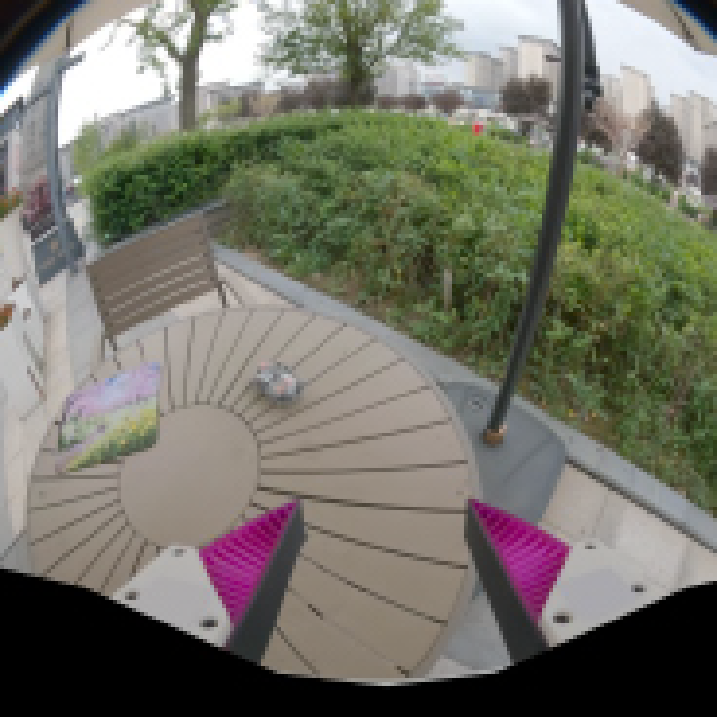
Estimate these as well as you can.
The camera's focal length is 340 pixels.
Measure how far point x=259, y=103 and the wooden chair located at x=146, y=286 are from each other. In centimeters, please. -> 510.2cm.
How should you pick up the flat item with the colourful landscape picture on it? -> Grip it gently by an edge and lift it slowly, so that it doesn't bend or get scratched.
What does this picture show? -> It shows an outdoor seating area beside a green hedge, seen from above a gripper with magenta-lined fingers.
Need depth of the point located at x=278, y=383 from the camera. In centimeters, please. -> 52.9cm.
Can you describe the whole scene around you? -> You are outdoors over a round slatted table that holds a flat item with a colourful landscape picture and a small greyish object. A slatted chair stands on the far side, and a dark pole rises from a heavy base on the right. Beyond the paving there are green bushes, trees and tall buildings under a pale sky.
